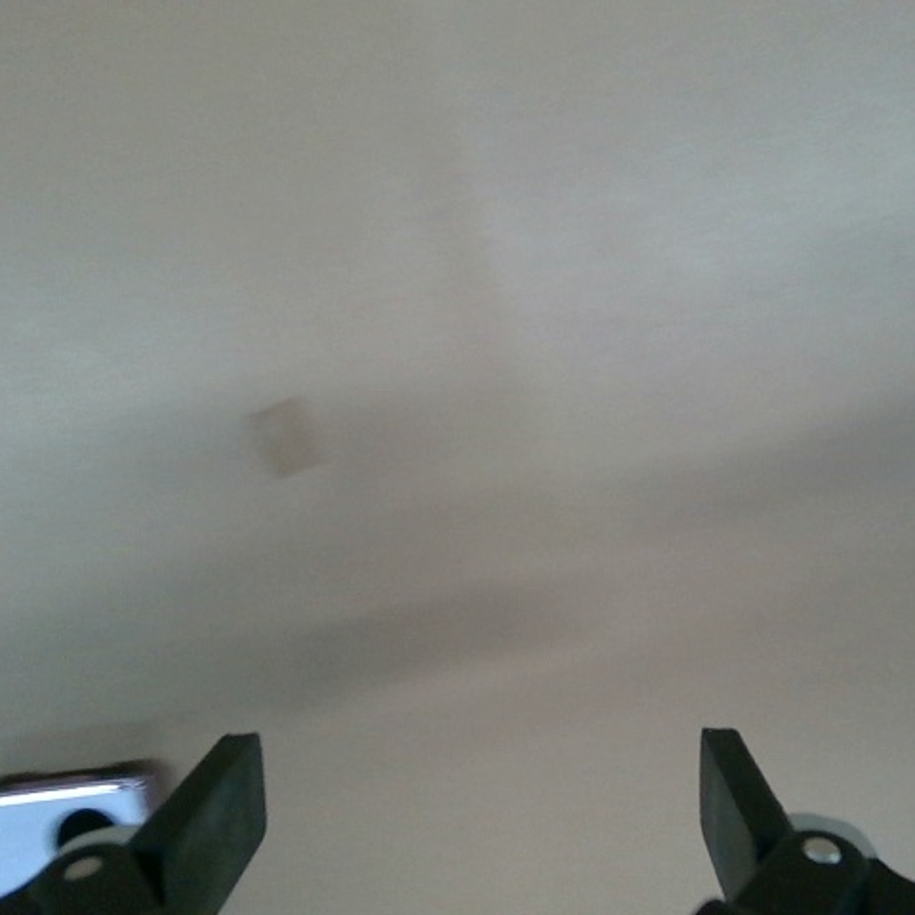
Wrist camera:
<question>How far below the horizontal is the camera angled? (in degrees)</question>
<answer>79</answer>
